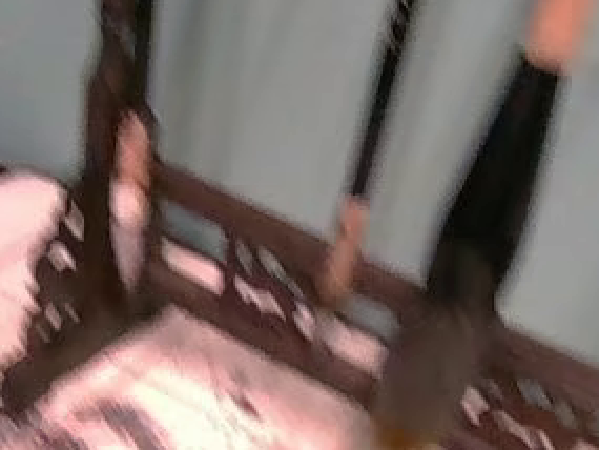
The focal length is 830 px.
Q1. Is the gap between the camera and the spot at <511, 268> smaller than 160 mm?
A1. Nope

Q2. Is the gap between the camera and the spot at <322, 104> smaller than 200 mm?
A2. Nope

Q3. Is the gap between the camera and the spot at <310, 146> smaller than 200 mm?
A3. Nope

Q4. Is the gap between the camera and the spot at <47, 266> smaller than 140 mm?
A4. Nope

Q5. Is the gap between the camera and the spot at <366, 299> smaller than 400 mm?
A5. Yep

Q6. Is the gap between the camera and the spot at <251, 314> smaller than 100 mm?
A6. Nope

